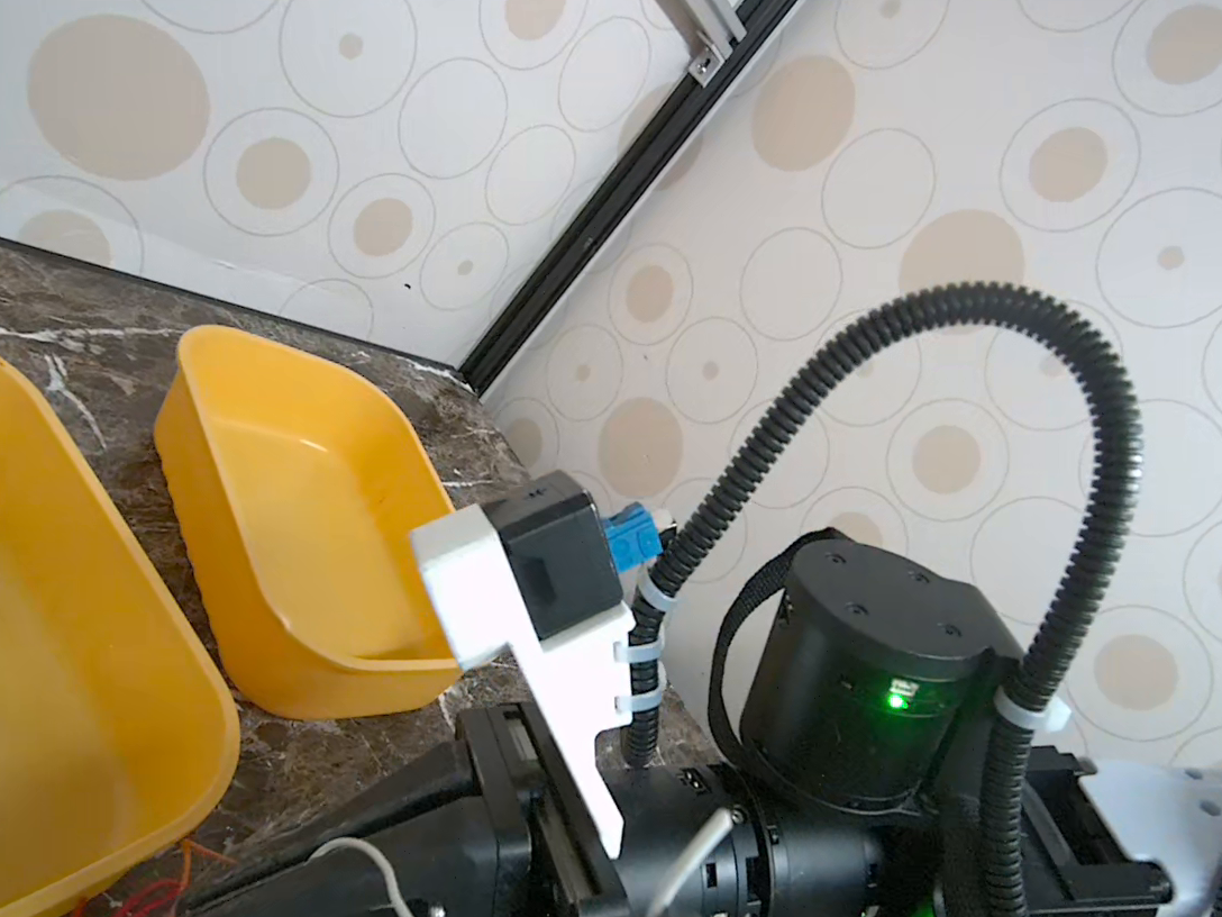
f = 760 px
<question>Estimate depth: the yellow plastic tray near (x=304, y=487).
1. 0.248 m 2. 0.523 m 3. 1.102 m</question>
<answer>2</answer>
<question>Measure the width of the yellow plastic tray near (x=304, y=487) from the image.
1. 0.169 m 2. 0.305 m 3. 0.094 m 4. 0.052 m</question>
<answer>1</answer>
